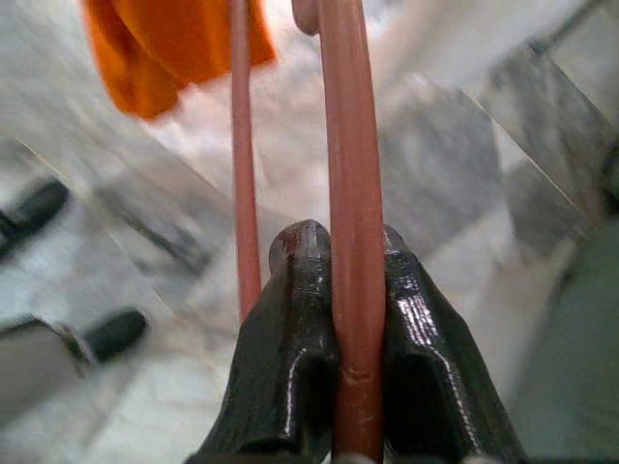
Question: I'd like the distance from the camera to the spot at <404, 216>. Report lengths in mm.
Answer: 862mm, roughly.

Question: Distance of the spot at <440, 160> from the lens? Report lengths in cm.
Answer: Looks like 90.6cm.

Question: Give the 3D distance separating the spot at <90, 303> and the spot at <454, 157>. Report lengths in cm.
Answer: approx 81.0cm

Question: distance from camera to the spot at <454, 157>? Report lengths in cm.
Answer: I'd say 91.5cm.

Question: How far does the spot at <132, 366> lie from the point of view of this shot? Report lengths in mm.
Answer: Roughly 687mm from the viewpoint.

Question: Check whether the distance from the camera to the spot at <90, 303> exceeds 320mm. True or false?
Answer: true

